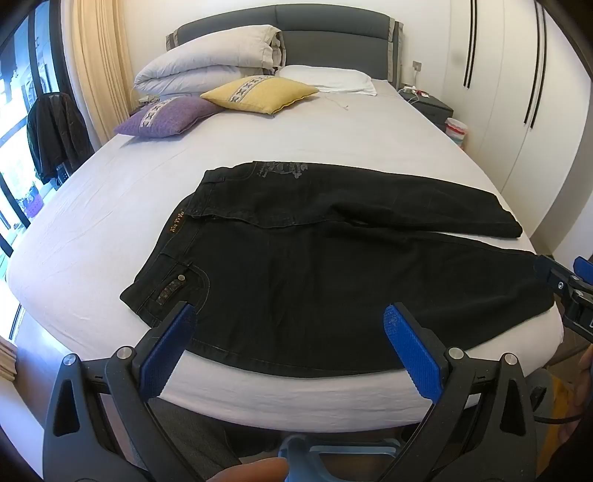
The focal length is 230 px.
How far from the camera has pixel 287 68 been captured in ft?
4.843

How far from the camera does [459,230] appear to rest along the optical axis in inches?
15.04

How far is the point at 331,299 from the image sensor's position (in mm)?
299

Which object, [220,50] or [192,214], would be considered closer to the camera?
[192,214]

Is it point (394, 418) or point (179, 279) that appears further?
point (179, 279)

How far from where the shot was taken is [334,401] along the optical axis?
0.710 feet

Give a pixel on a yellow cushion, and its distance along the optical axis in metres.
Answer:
(259, 92), 0.870 metres

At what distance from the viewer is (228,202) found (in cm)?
42.8

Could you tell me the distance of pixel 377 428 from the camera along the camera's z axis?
19.1cm

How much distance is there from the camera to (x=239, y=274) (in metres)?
0.327

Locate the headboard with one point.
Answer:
(333, 40)

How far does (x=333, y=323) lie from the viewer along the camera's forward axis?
10.88 inches

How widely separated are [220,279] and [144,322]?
0.143 metres

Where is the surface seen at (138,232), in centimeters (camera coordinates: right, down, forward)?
(-33.0, -2.0, 41.3)

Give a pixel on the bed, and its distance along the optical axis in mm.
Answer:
[297, 148], 627 mm

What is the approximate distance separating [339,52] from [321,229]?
2.004 meters

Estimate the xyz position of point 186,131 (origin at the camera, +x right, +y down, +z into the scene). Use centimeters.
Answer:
(-43.7, -45.9, 80.3)

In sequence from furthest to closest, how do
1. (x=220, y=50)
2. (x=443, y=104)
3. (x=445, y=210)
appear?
(x=443, y=104), (x=220, y=50), (x=445, y=210)

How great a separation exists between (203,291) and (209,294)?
0.034ft

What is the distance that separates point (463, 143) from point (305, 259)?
2069 millimetres
